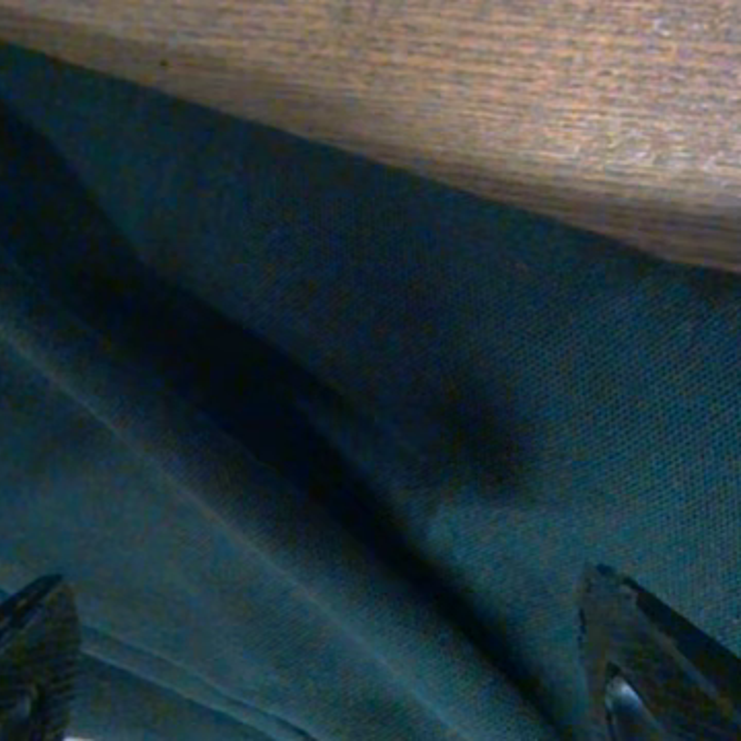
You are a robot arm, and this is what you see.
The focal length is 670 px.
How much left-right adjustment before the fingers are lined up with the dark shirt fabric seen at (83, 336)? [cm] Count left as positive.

+4.6

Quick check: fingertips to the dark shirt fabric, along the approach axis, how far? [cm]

5.7

